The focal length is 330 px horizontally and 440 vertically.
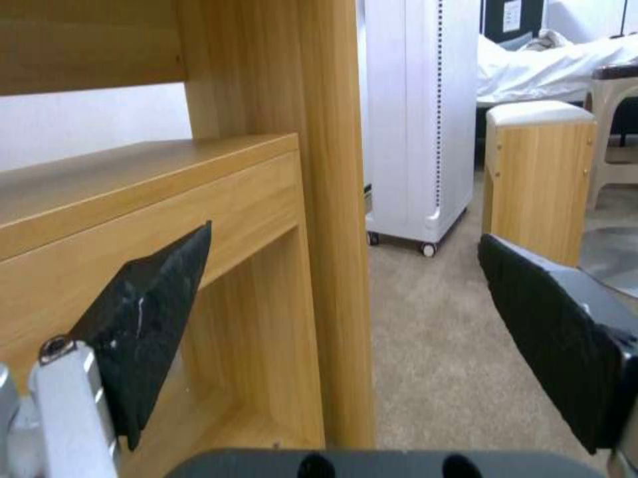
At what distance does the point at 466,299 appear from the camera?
108.7cm

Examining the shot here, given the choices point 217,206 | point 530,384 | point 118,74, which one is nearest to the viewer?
point 217,206

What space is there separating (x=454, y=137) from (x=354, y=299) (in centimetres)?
98.6

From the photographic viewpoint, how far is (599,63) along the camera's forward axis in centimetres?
169.3

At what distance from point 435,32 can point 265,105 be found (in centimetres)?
78.7

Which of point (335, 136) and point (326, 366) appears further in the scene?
point (326, 366)

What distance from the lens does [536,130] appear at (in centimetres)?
89.4

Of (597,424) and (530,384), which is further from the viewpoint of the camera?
(530,384)

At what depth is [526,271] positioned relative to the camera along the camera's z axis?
0.096 meters

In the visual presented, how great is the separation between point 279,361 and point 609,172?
1676 millimetres

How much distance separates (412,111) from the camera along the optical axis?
115.6cm

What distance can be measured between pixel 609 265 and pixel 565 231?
0.276m

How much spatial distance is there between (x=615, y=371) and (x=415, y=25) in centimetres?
117.9

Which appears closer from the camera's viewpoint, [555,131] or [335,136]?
[335,136]

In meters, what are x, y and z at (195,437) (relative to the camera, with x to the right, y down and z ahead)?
(-0.243, 0.295, 0.639)

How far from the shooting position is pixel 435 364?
2.824 ft

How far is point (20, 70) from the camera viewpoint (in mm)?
412

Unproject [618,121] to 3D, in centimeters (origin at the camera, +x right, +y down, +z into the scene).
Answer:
(144.1, -42.6, 153.4)

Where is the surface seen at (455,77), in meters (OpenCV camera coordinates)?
(0.533, -0.471, 1.245)

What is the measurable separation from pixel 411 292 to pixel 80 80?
1030 millimetres

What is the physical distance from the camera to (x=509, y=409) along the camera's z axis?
0.711 metres

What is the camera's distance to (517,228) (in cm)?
97.8

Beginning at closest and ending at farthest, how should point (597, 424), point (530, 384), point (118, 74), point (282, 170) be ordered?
1. point (597, 424)
2. point (282, 170)
3. point (118, 74)
4. point (530, 384)
